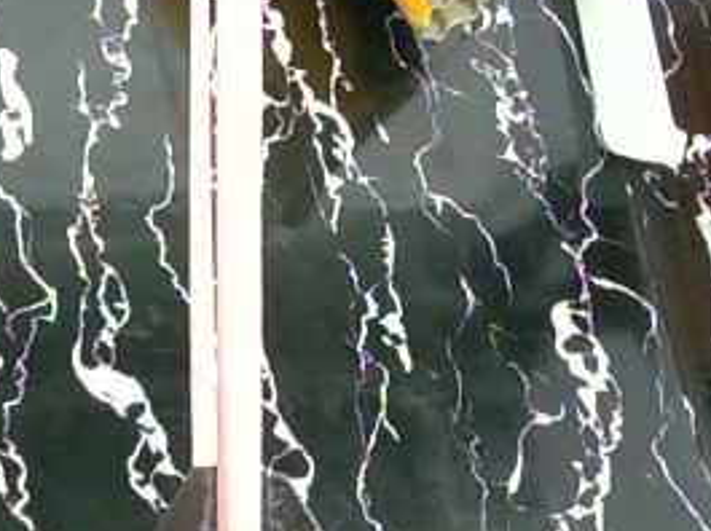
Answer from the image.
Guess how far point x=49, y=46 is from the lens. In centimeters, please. 45 cm
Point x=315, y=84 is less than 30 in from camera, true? yes
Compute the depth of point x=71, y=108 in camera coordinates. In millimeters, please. 442 mm
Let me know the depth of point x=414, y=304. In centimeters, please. 47 cm
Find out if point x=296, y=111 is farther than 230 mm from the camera yes
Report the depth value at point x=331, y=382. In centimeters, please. 44 cm
